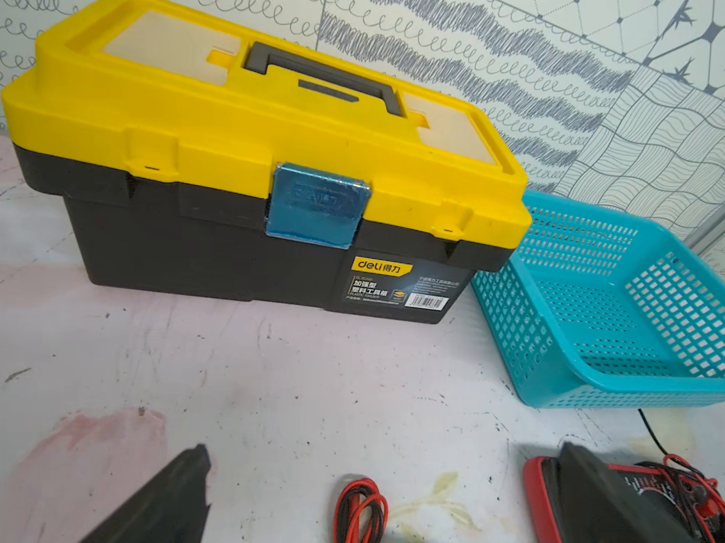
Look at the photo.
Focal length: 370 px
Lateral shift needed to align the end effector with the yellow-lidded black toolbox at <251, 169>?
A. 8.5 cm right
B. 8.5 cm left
B. 8.5 cm left
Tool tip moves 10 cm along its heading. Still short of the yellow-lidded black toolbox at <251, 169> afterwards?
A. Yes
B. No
A. Yes
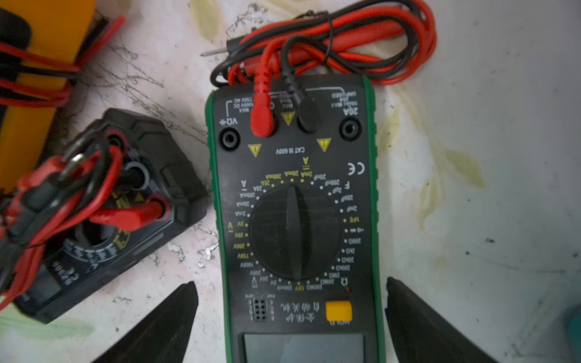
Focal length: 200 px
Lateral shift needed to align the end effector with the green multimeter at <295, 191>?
0.3 cm right
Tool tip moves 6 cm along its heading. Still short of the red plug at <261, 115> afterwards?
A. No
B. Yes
A. No
